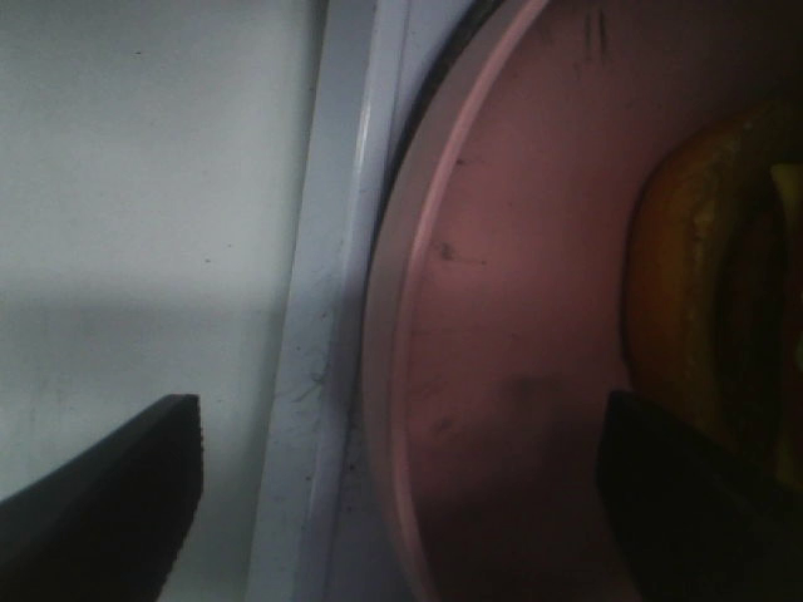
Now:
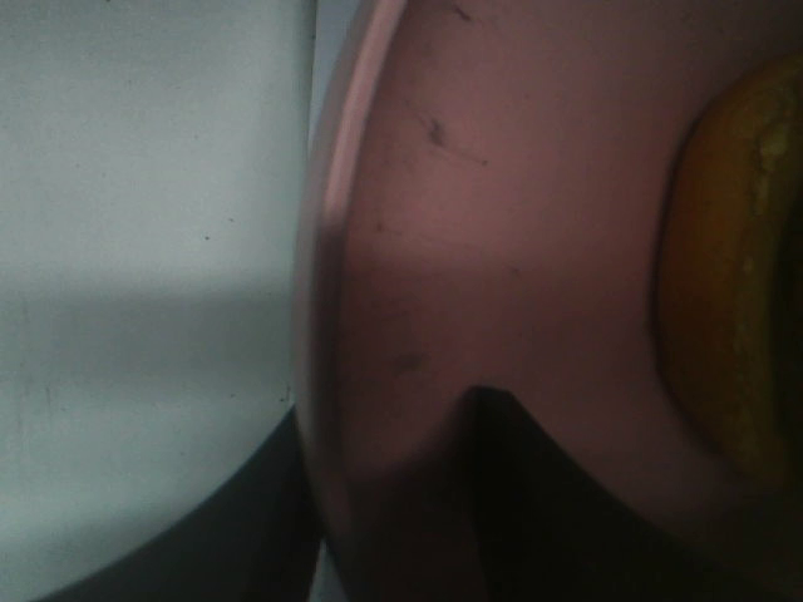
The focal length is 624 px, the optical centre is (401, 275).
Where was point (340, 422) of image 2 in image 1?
moved
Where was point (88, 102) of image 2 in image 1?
[114, 140]
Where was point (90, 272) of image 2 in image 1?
[105, 288]
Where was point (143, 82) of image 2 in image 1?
[163, 124]
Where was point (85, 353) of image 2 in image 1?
[95, 359]
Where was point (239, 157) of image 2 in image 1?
[240, 193]
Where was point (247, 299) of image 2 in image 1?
[238, 317]
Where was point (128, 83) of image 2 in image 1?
[150, 125]
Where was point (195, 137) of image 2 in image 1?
[203, 174]
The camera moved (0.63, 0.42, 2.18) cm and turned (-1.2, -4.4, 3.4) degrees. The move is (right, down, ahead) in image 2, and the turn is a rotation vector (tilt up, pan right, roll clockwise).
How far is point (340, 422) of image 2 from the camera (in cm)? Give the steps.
In image 1: it moved, so can't triangulate
Depth ≈ 10.4 cm
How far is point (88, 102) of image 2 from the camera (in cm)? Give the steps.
In image 1: (114, 140)
Lens distortion: small
Without the rotation = (114, 140) rotated by (1.2, 4.4, -3.4) degrees = (161, 146)
Parallax in x = 161 - 88 = 73 px
Pixels from centre = 161 - 401 = -240 px
Depth = (focal length * move right - pixels from centre * move ahead) / parallax = (624 * 0.63 - (-240) * 2.18) / 73 = (393.12 - (-523.2)) / 73 = 916.32 / 73 = 12.6 cm
